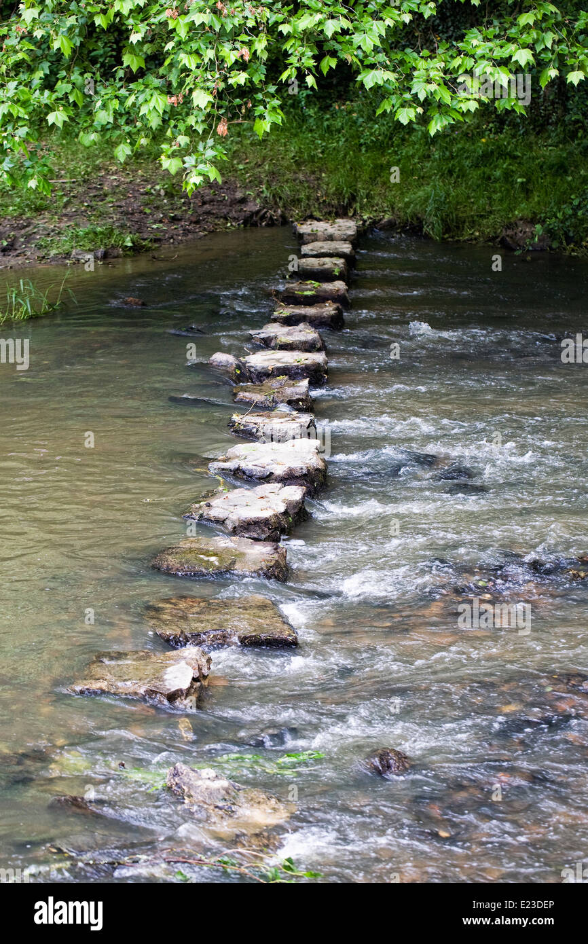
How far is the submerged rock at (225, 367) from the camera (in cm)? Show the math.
Endpoints: (208, 358), (248, 379)
Actual size ~ 38.2 cm
Apparent size = sqrt((248 - 208)**2 + (379 - 358)**2) = 45 px
Focal length ~ 940 px
Depth = focal length * actual size / apparent size = 940 * 38.2 / 45 = 798.0 cm
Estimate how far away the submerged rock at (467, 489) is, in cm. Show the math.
Endpoints: (446, 487), (488, 489)
Actual size ~ 25.7 cm
Apparent size = sqrt((488 - 446)**2 + (489 - 487)**2) = 42 px
Depth = focal length * actual size / apparent size = 940 * 25.7 / 42 = 575.2 cm
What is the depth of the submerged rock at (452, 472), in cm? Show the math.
Endpoints: (435, 475), (475, 474)
Actual size ~ 25.2 cm
Apparent size = sqrt((475 - 435)**2 + (475 - 474)**2) = 40 px
Depth = focal length * actual size / apparent size = 940 * 25.2 / 40 = 592.2 cm
